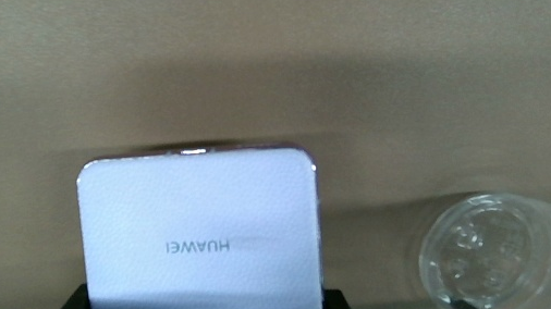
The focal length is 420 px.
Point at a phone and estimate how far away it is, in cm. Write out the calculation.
Pixel: (203, 236)
Opposite edges: (88, 286), (321, 274)
Span in the image = sqrt((321 - 88)^2 + (286 - 274)^2) = 233 px
Actual span ≈ 7.5 cm
Distance = focal length * actual span / span in the image = 420 * 7.5 / 233 = 13.5 cm
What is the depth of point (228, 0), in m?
0.156
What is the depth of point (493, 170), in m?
0.180
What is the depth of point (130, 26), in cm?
15.5
